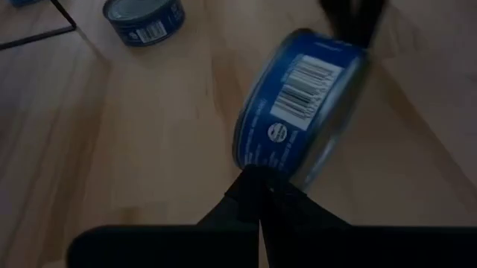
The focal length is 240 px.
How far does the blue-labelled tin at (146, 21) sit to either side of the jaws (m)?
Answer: 0.11 meters left, roughly.
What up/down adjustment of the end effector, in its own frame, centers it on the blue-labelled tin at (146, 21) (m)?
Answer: It's 0.08 meters up.
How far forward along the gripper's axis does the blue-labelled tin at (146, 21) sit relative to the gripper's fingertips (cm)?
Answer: Looks like 18 centimeters.
